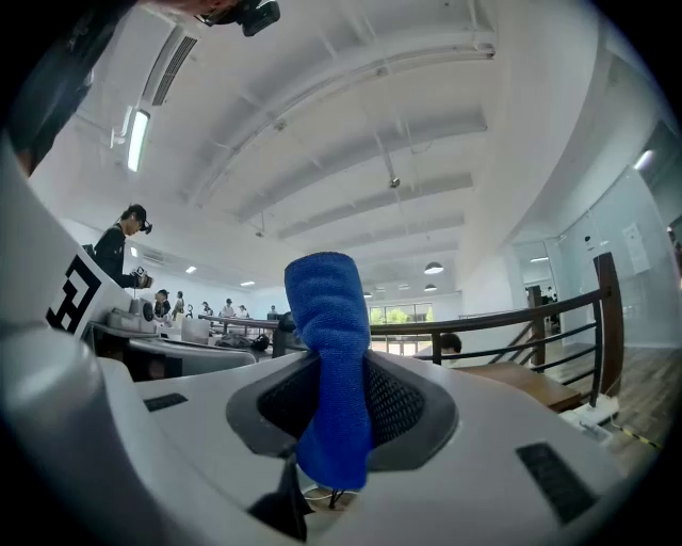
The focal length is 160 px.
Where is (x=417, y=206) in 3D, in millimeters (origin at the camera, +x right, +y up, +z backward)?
(1810, 1581, -3501)

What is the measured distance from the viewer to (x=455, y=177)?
2651mm

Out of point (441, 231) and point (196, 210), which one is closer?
point (196, 210)

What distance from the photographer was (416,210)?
3.650 meters

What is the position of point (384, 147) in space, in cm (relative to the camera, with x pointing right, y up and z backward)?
(67.0, 196.3, -212.6)

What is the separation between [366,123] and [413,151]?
83.3cm

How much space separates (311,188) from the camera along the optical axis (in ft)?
10.106

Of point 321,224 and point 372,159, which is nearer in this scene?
point 372,159

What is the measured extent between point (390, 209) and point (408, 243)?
5.506 ft

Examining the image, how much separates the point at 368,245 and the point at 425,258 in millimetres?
2224

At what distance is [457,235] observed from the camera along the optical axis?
4.219m

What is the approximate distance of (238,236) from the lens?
403.0 cm

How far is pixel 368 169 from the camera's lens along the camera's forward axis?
2.714 meters

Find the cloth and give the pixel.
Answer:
[331, 351]

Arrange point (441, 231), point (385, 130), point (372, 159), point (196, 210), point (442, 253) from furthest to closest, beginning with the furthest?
point (442, 253), point (441, 231), point (196, 210), point (372, 159), point (385, 130)

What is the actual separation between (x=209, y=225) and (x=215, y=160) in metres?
2.126

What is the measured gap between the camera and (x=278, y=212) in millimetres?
3755

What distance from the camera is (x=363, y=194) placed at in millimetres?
3397
